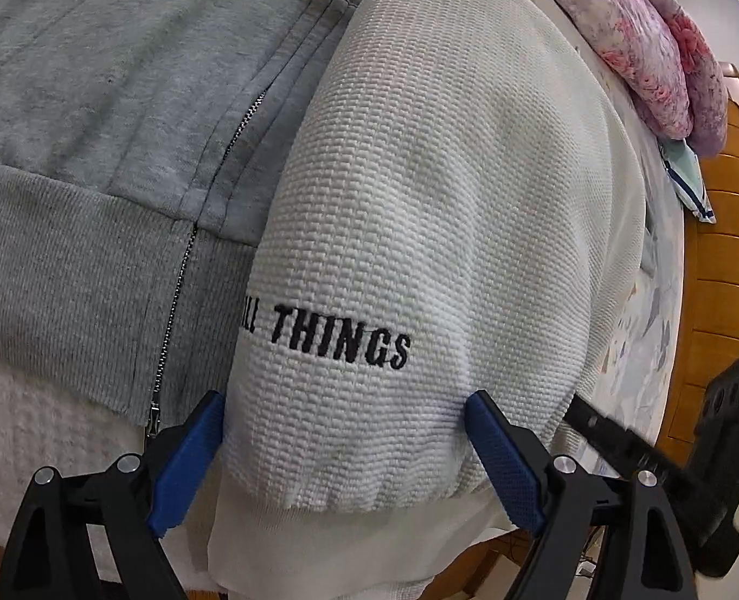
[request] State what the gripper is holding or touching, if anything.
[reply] The gripper's open jaws are at the white textured fabric and appear to be touching it, with no clear sign of a firm grip.
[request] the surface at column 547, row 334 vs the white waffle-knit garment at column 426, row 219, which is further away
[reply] The surface at column 547, row 334
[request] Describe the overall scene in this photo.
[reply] A gripper is positioned over clothing laid out on a light-coloured surface. A white textured garment with dark lettering lies beside a grey one with a metal zipper. Pink floral fabric and an orange-brown panelled surface are visible along the right side.
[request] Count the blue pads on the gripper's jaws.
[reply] There are two blue pads.
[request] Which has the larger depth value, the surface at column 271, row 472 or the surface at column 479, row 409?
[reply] The surface at column 479, row 409
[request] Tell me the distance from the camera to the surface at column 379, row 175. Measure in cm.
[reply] 8.9cm
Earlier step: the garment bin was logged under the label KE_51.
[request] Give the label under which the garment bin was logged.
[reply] KE_51
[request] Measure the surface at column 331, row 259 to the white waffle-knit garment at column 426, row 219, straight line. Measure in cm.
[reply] 3.2cm
